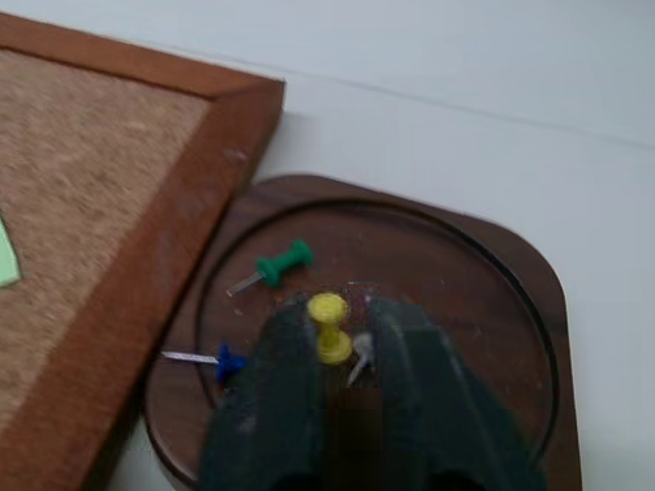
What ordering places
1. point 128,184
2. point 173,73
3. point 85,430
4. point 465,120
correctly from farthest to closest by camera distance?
point 465,120 → point 173,73 → point 128,184 → point 85,430

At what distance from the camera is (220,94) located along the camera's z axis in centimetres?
16.1

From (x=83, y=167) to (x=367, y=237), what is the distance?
7.9cm

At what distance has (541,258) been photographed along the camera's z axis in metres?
0.14

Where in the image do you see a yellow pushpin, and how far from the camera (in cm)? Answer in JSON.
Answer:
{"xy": [330, 311], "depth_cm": 9.0}

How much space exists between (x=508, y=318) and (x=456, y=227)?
0.03m

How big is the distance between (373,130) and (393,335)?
117mm

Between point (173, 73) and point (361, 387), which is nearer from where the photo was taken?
point (361, 387)

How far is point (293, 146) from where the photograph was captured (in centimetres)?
17.2

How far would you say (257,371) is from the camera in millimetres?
76

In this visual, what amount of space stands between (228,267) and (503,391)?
6.9cm

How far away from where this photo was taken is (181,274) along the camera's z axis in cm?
11.6

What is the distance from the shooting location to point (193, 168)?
0.14m

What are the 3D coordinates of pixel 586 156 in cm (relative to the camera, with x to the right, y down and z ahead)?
(9.6, -3.3, 19.8)

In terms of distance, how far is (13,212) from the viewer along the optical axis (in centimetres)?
12.1

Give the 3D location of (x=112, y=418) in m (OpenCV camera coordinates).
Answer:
(-0.040, 0.033, 0.092)

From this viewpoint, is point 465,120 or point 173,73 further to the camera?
point 465,120

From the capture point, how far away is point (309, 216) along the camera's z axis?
0.14 metres

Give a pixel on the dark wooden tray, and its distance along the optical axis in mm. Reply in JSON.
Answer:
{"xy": [505, 265], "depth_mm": 140}
